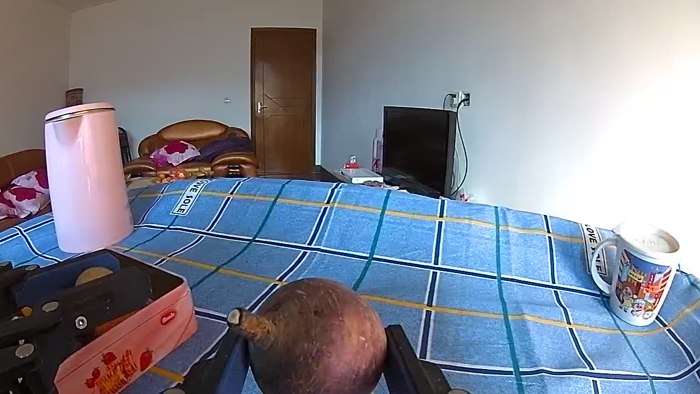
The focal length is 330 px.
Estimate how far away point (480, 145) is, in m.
1.456
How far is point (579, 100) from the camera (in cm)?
82.4
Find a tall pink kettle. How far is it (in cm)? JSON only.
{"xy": [81, 140], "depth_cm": 36.5}
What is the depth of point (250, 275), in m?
0.360
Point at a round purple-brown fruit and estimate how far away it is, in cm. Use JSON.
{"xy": [316, 341], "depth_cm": 9.3}
